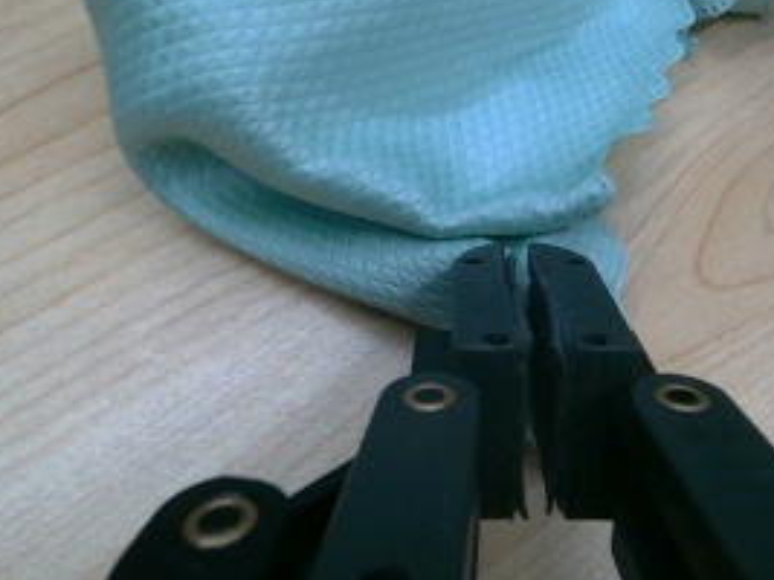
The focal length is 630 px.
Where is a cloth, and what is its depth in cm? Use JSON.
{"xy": [384, 73], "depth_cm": 9.8}
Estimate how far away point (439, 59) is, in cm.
10.5
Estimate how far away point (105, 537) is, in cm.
10.1
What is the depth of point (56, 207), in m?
0.13
